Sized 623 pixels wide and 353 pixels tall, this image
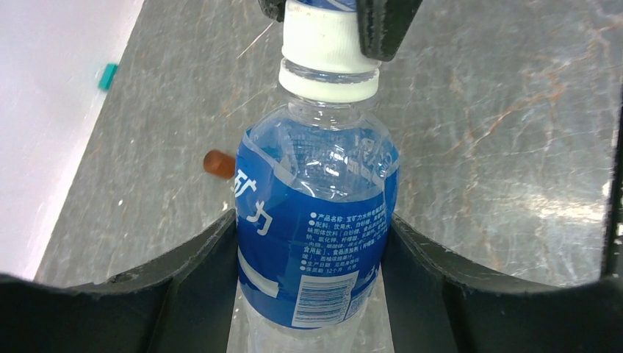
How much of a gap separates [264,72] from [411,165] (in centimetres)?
23.0

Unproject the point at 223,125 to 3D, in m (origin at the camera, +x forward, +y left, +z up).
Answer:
(0.416, 0.122, 0.068)

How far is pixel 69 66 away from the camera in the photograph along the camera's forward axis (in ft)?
1.764

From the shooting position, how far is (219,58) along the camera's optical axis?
0.455 meters

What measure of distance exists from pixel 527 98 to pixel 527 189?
0.263 feet

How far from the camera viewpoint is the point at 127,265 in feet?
1.403

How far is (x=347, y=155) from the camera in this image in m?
0.098

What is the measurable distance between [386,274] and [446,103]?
222 millimetres

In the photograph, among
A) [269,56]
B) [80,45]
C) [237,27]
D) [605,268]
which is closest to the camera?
[605,268]

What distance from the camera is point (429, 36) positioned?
1.061 feet

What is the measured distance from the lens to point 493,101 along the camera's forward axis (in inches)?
11.03

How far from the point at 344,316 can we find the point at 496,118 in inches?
9.23

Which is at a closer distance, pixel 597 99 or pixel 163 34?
pixel 597 99

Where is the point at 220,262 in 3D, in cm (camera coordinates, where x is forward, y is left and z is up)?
(10.6, 3.2, -2.8)

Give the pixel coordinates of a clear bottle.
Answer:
[316, 221]

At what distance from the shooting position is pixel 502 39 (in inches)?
11.46

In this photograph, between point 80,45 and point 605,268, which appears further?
point 80,45

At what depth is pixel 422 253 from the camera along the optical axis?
0.094 meters
